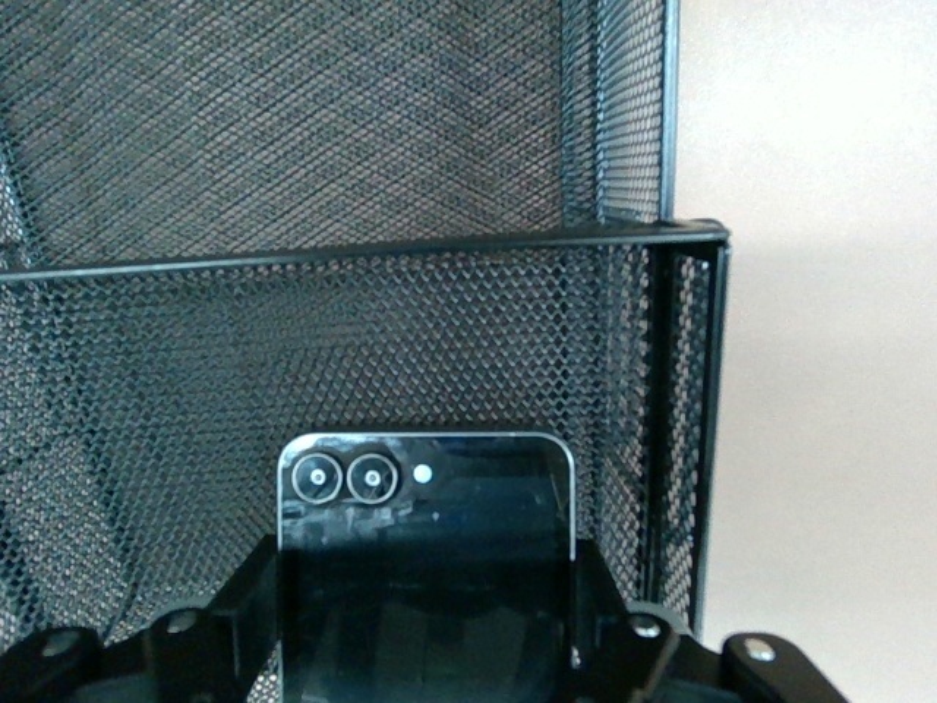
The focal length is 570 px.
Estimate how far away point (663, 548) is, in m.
0.159
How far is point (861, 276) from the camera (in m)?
0.278
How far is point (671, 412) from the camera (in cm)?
14.6
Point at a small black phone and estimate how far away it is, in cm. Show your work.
Position in the image: (428, 545)
Edge pixels: (281, 567), (568, 567)
Size in pixels = 568 - 281 = 287 px
Real size ~ 7.2 cm
Depth = focal length * real size / size in pixels = 570 * 7.2 / 287 = 14.3 cm
